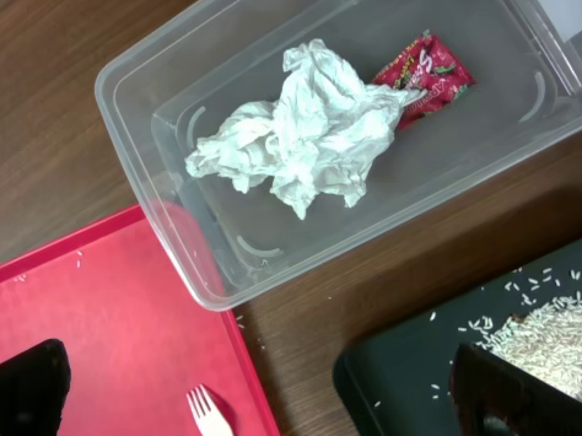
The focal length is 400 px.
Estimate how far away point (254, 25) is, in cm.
31.8
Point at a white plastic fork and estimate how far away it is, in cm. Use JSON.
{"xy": [198, 399], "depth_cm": 35.6}
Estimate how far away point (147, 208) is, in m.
0.261
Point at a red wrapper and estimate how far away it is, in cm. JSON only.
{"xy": [427, 69], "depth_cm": 30.7}
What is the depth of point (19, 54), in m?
0.404
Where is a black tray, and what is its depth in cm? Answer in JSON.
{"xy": [389, 369], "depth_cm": 32.5}
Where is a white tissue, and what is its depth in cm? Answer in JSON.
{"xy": [307, 139], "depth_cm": 30.5}
